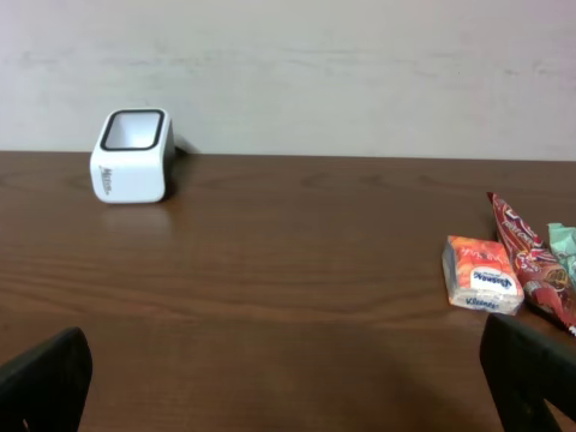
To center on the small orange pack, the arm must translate right.
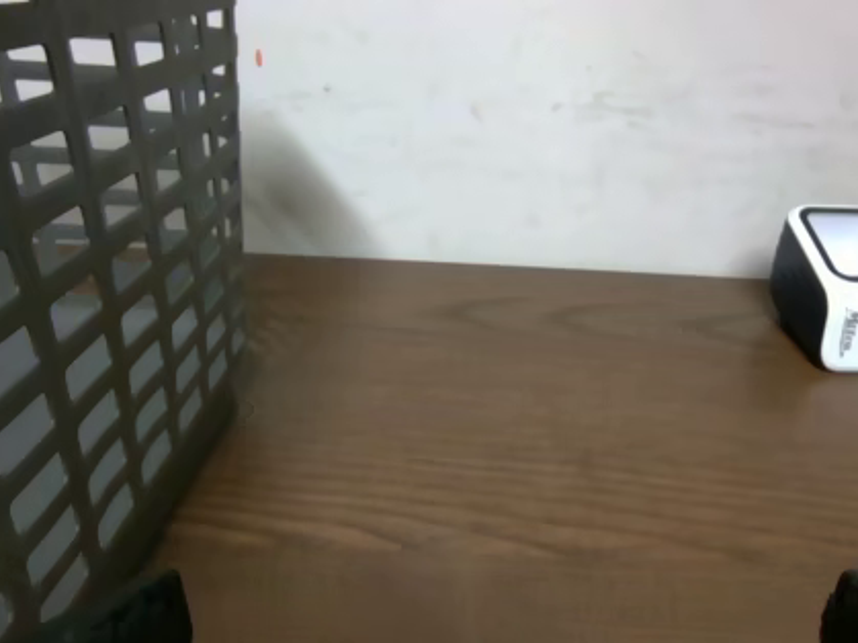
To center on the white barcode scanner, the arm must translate right.
